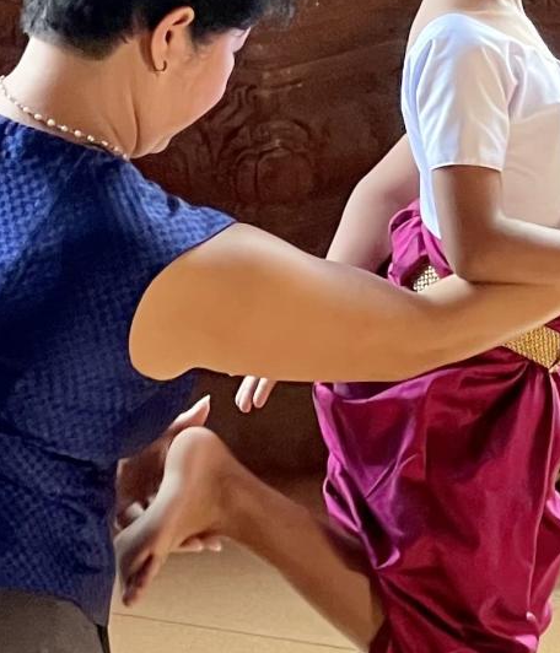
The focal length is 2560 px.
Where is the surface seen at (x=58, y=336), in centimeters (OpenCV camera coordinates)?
(-24, 1, 274)

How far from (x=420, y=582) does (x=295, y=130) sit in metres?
2.47

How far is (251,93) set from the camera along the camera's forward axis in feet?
18.4

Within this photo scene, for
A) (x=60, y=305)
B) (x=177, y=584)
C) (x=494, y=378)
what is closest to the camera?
(x=60, y=305)

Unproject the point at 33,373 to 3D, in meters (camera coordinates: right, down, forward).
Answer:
(-0.26, 0.05, 2.75)

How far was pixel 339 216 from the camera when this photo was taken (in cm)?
588

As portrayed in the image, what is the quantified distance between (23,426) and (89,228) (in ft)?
0.74

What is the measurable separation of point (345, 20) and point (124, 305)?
313 cm

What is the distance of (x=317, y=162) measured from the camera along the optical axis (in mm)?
5716

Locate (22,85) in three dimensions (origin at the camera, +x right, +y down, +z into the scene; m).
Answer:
(-0.29, -0.27, 2.87)

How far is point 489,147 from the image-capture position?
313cm

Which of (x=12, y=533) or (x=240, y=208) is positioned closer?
(x=12, y=533)

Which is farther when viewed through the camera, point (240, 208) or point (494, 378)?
point (240, 208)

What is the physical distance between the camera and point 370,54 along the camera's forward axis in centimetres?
586

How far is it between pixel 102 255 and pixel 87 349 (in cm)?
10

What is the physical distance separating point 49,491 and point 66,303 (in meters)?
0.21

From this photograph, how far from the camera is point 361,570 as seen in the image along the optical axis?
10.8ft

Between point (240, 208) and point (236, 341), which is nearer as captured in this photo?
point (236, 341)

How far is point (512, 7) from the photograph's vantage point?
3302 mm

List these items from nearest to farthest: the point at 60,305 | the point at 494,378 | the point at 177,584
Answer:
1. the point at 60,305
2. the point at 494,378
3. the point at 177,584

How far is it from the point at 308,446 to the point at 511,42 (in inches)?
101

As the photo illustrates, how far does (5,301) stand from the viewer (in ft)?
8.99

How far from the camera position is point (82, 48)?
111 inches
